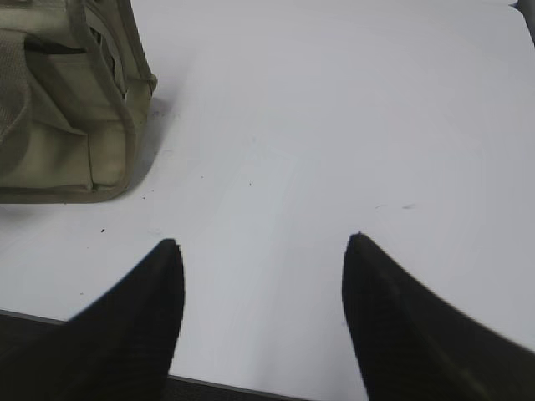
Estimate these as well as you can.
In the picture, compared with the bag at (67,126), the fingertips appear lower.
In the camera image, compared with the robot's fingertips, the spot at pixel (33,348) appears lower.
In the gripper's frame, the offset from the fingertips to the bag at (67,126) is 0.157 m left, 0.022 m down and 0.230 m forward.
